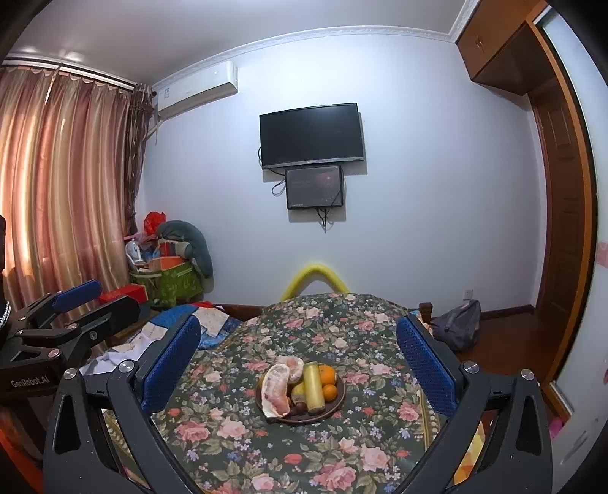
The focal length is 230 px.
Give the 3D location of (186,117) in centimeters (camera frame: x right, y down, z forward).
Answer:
(-103.8, -125.6, 176.3)

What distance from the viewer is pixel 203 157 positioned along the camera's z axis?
1.788 meters

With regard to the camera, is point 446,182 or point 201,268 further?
point 201,268

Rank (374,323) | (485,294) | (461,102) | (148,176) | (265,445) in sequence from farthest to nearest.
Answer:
(148,176) → (485,294) → (461,102) → (374,323) → (265,445)

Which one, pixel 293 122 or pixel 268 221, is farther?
pixel 268 221

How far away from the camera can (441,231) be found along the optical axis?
58.71 inches

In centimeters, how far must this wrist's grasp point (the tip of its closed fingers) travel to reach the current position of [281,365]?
36.7

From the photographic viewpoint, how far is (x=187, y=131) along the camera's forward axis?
1.782 metres

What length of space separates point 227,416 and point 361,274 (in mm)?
1457

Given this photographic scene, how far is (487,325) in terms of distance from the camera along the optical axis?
142.7 centimetres

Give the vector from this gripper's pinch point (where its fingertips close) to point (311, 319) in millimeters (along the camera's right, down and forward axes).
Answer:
(49, 202, 686)

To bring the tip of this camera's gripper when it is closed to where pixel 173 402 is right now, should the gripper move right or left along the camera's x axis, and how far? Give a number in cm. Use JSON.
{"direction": "left", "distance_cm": 27.4}

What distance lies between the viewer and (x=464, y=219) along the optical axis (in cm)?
142.7

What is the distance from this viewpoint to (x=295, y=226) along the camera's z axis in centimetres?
172.7

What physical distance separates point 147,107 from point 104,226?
4.257ft

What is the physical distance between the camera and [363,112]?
4.766 ft

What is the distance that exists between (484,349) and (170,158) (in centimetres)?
307.8

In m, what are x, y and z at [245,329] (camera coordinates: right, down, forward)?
(-0.200, 0.300, 0.868)

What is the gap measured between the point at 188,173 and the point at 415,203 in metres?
1.872

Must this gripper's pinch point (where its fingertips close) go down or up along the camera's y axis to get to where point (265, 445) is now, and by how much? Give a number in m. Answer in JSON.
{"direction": "down", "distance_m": 0.300}

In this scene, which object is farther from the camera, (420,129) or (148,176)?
(148,176)

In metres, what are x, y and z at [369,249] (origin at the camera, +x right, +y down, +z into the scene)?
(0.523, -0.023, 1.637)

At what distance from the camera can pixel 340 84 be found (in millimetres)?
1437

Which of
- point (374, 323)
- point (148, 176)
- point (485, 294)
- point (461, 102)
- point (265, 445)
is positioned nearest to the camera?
point (265, 445)

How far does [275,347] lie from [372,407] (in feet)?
1.163

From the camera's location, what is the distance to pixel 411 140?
1.416 metres

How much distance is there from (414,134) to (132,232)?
2552mm
